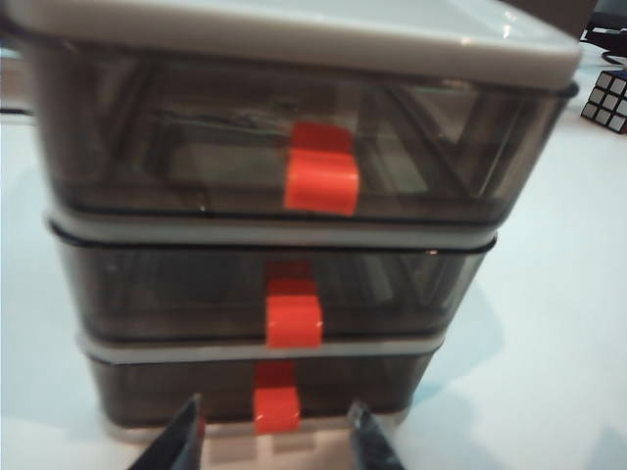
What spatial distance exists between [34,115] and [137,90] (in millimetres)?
25

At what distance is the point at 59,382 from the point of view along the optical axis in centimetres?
18.8

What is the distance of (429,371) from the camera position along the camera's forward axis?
0.23 m

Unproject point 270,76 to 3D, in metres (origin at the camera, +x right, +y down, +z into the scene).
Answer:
(-0.011, -0.036, 0.101)

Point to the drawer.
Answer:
(283, 196)

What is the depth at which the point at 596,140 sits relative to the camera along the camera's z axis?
554 mm

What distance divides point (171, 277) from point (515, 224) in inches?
11.93

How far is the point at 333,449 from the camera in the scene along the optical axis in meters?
0.18

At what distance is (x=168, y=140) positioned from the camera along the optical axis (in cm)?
10.6

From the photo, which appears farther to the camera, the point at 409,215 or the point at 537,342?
the point at 537,342

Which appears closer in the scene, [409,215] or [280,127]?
[280,127]

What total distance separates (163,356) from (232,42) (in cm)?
10.2

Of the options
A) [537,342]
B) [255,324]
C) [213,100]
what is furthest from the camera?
[537,342]

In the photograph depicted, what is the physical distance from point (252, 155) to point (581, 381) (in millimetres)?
221

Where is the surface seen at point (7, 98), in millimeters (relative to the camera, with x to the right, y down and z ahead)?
(-278, -122, 394)

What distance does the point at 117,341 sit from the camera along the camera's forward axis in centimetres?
14.3

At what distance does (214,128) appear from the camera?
10.6cm

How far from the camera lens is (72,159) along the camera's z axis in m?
0.11
